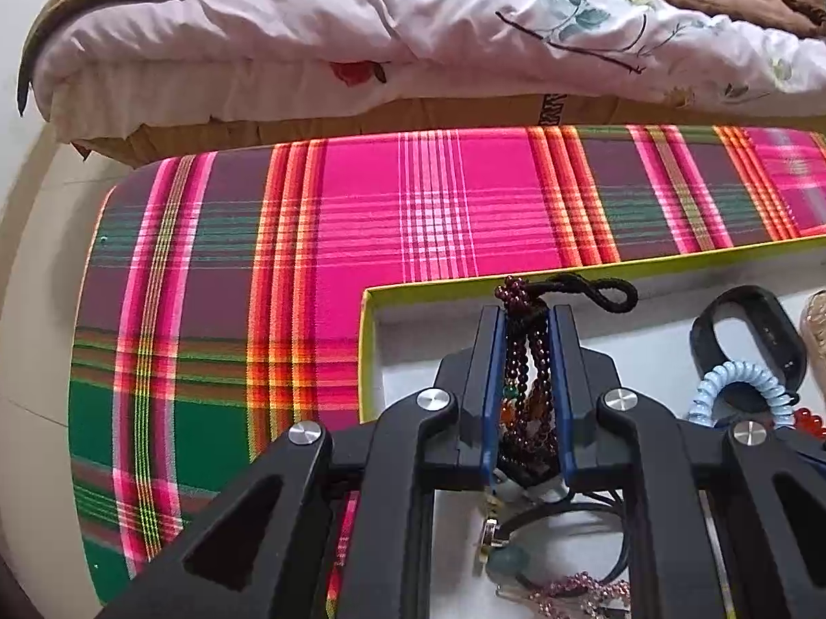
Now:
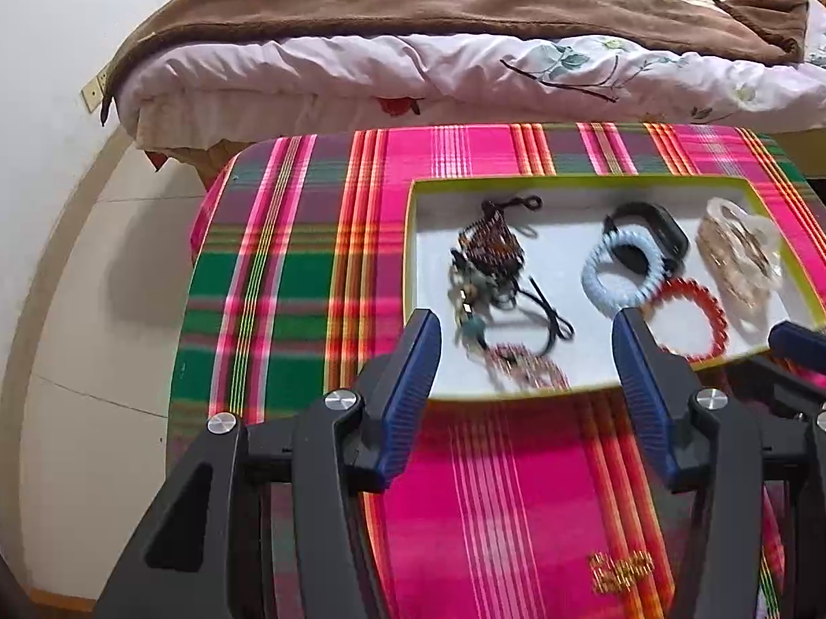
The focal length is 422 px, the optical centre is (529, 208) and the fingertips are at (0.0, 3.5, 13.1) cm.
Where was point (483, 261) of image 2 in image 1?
[515, 443]
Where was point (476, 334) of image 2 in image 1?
[513, 570]
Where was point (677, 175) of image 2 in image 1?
[776, 234]
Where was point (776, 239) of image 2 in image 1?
out of view
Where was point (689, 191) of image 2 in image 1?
[793, 258]
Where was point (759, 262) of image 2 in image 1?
out of view
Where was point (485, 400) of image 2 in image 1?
out of view
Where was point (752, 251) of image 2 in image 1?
out of view
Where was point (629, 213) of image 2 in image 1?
[724, 301]
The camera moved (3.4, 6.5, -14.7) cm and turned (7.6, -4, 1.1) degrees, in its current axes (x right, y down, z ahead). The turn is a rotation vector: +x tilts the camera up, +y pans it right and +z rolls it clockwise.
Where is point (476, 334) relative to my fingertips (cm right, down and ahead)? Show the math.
Same point in image 1: (513, 570)
Lens distortion: too large to triangulate
Depth ≈ 23.5 cm
Right of the camera ≈ -3.1 cm
Down from the camera ≈ 7.3 cm
Offset = (right, down, depth) − fingertips = (-3.1, 7.3, 23.5) − (0.0, 3.5, 13.1) = (-3.1, 3.8, 10.4) cm
Is that point where the fingertips would close? no
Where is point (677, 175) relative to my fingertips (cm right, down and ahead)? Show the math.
Same point in image 1: (776, 234)
Lens distortion: too large to triangulate
Depth ≈ 32.2 cm
Right of the camera ≈ 11.8 cm
Down from the camera ≈ -2.6 cm
Offset = (right, down, depth) − fingertips = (11.8, -2.6, 32.2) − (0.0, 3.5, 13.1) = (11.8, -6.1, 19.1) cm
Is that point where the fingertips would close? no
